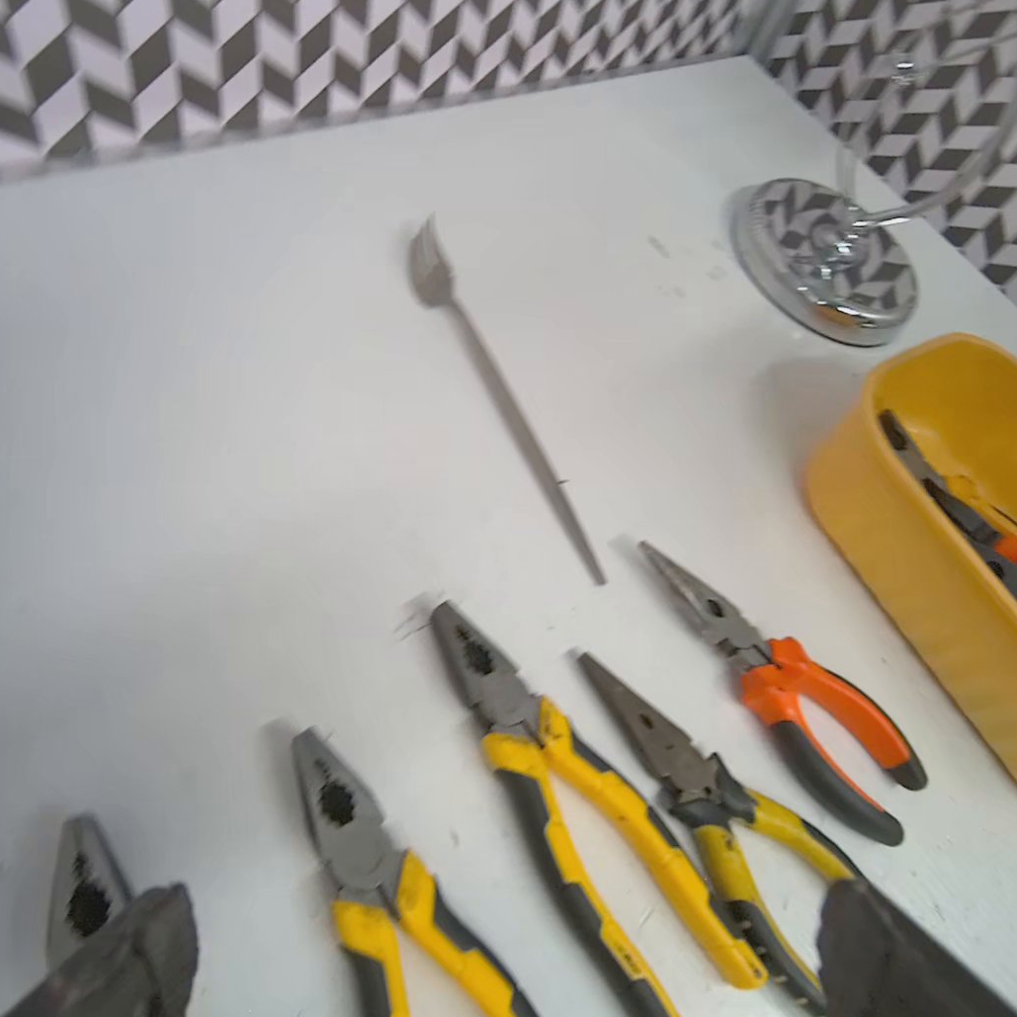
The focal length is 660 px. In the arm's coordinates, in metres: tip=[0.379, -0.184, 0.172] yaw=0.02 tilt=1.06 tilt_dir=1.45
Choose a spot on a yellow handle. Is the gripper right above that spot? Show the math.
Yellow handle: at (368, 934)
Going straight down, the gripper lands at: (364, 944)
Offset right in the picture ≈ 0.001 m
Offset up in the picture ≈ 0.003 m
Picture right, in the arm's axes = (cos(yaw), sin(yaw)) = (cos(0.02), sin(0.02)) = (1.000, 0.020)
Picture up, in the arm's axes = (-sin(yaw), cos(yaw)) = (-0.020, 1.000)
Move = offset right × picture right + offset up × picture up = 0.001 × (1.000, 0.020) + 0.003 × (-0.020, 1.000) = (0.001, 0.003) m
Target = tip + move = (0.379, -0.184) + (0.001, 0.003) = (0.380, -0.181) m
Length of the move = √(0.001² + 0.003²) = 0.003 m
Lined up (within 0.02 m)? 0.003 < 0.02, so yes
